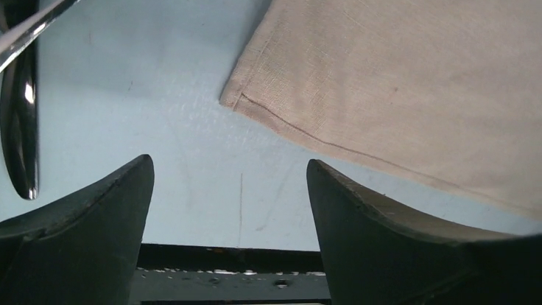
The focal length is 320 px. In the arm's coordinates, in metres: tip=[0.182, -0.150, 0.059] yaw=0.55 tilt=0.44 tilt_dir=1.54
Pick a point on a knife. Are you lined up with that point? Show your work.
Knife: at (20, 99)
Spot straight below the gripper: (206, 117)
Gap right in the image ~ -0.095 m
Gap up in the image ~ 0.024 m
Image right, in the arm's axes = (cos(yaw), sin(yaw)) = (cos(0.55), sin(0.55)) = (0.853, 0.523)
Image up, in the arm's axes = (-sin(yaw), cos(yaw)) = (-0.523, 0.853)
Move = gap right * image right + gap up * image up = -0.095 * (0.853, 0.523) + 0.024 * (-0.523, 0.853) = (-0.094, -0.029) m
Target = tip + move = (0.182, -0.150) + (-0.094, -0.029) = (0.088, -0.179) m
Length of the move = sqrt((-0.094)**2 + (-0.029)**2) = 0.098 m
Lined up (within 0.02 m)? 0.098 >= 0.02, so no
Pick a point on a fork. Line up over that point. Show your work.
Fork: at (13, 43)
Spot straight below the gripper: (206, 117)
Gap right in the image ~ -0.089 m
Gap up in the image ~ 0.052 m
Image right, in the arm's axes = (cos(yaw), sin(yaw)) = (cos(0.55), sin(0.55)) = (0.853, 0.523)
Image up, in the arm's axes = (-sin(yaw), cos(yaw)) = (-0.523, 0.853)
Move = gap right * image right + gap up * image up = -0.089 * (0.853, 0.523) + 0.052 * (-0.523, 0.853) = (-0.103, -0.002) m
Target = tip + move = (0.182, -0.150) + (-0.103, -0.002) = (0.079, -0.152) m
Length of the move = sqrt((-0.103)**2 + (-0.002)**2) = 0.103 m
Lined up to begin with (within 0.02 m)? 0.103 >= 0.02, so no
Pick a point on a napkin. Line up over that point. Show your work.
Napkin: at (396, 62)
Spot straight below the gripper: (206, 117)
Gap right in the image ~ 0.129 m
Gap up in the image ~ 0.024 m
Image right, in the arm's axes = (cos(yaw), sin(yaw)) = (cos(0.55), sin(0.55)) = (0.853, 0.523)
Image up, in the arm's axes = (-sin(yaw), cos(yaw)) = (-0.523, 0.853)
Move = gap right * image right + gap up * image up = 0.129 * (0.853, 0.523) + 0.024 * (-0.523, 0.853) = (0.097, 0.088) m
Target = tip + move = (0.182, -0.150) + (0.097, 0.088) = (0.279, -0.062) m
Length of the move = sqrt(0.097**2 + 0.088**2) = 0.131 m
Lined up to begin with (within 0.02 m)? 0.131 >= 0.02, so no
